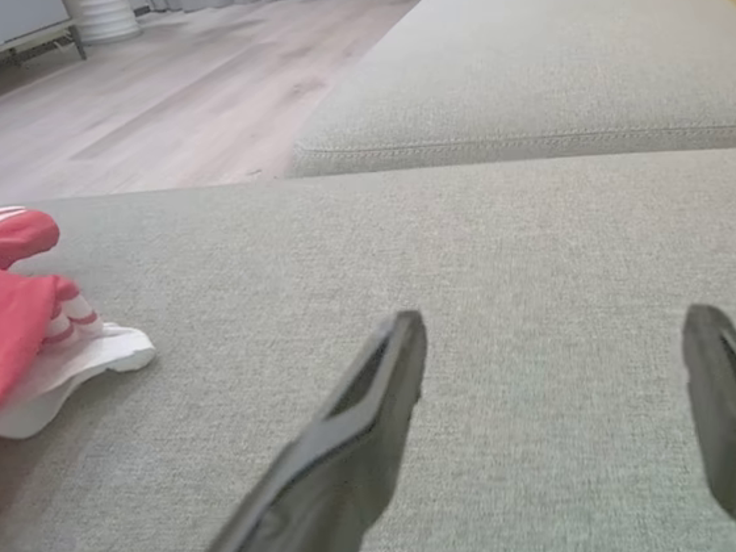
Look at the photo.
depth to the spot at pixel (3,30) ... 265.4 cm
camera-to-spot at pixel (380,193) distance ... 40.3 cm
depth to the spot at pixel (317,75) ... 221.7 cm
depth reading for the spot at pixel (722,536) ... 15.9 cm
the spot at pixel (5,331) distance from lens ... 26.4 cm
camera-to-spot at pixel (510,435) distance ... 20.6 cm
the spot at pixel (431,417) depth ... 22.1 cm
the spot at pixel (431,417) distance from the spot at pixel (3,30) ... 289.5 cm
